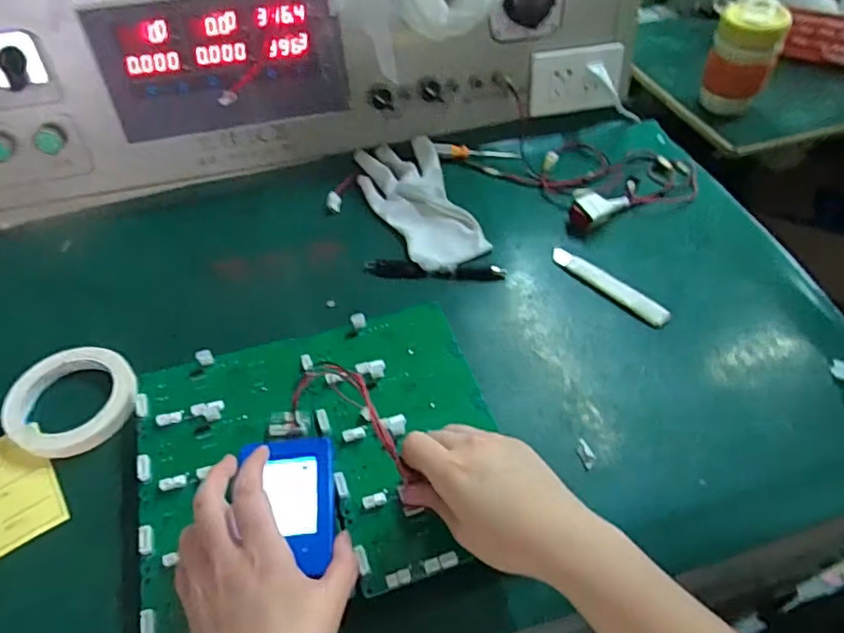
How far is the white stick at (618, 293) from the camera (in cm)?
60.3
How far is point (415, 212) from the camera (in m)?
0.66
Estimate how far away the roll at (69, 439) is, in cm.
50.8
